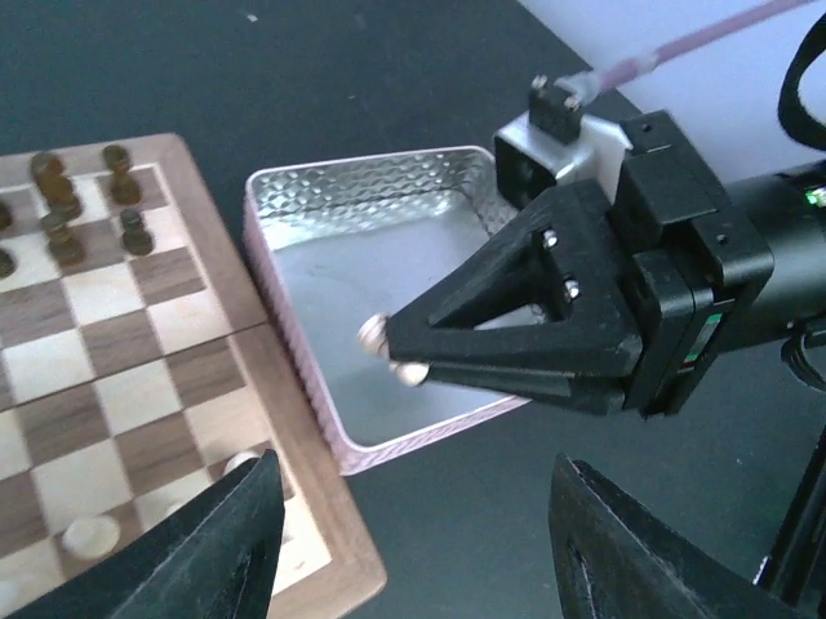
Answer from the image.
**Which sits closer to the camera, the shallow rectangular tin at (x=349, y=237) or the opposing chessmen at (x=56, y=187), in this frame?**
the opposing chessmen

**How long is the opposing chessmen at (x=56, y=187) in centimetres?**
3.7 cm

